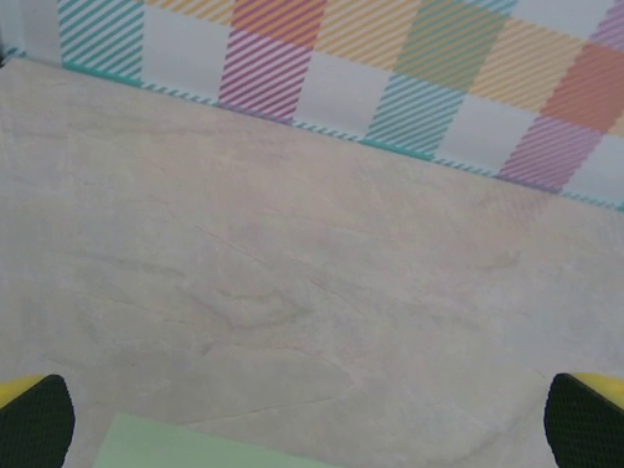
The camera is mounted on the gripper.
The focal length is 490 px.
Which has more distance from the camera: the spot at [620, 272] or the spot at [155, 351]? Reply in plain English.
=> Comparing the spot at [155, 351] with the spot at [620, 272], the object at greater depth is the spot at [620, 272].
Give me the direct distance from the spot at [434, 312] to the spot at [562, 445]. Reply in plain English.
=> Between the spot at [434, 312] and the spot at [562, 445], the distance is 319 mm.
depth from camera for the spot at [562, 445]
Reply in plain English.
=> The camera is separated from the spot at [562, 445] by 90 mm.
